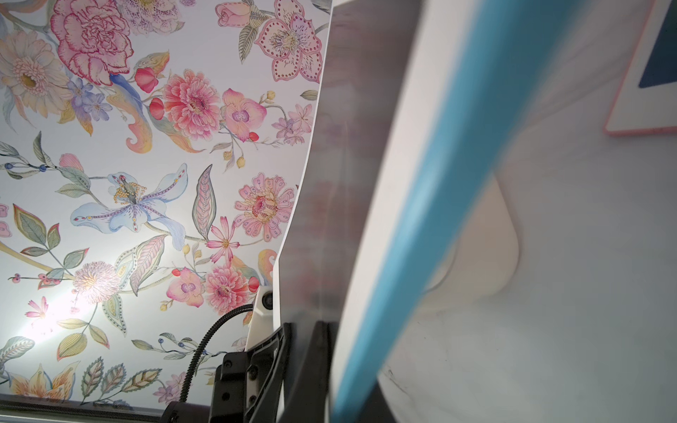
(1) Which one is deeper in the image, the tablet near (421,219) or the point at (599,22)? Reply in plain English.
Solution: For the point at (599,22) versus the tablet near (421,219), the deeper object is the point at (599,22).
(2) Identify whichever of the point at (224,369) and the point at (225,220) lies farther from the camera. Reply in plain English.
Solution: Given the point at (224,369) and the point at (225,220), the farther one from the lens is the point at (225,220).
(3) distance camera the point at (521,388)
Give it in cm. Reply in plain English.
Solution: The distance from the camera to the point at (521,388) is 19.6 centimeters.
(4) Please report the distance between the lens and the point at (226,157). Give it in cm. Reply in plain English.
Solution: The z-distance from the camera to the point at (226,157) is 53.5 centimeters.
